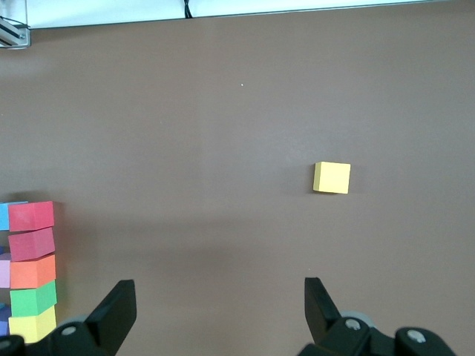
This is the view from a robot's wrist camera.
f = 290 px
The breadth of the yellow cube at (332, 176) is about three inches.
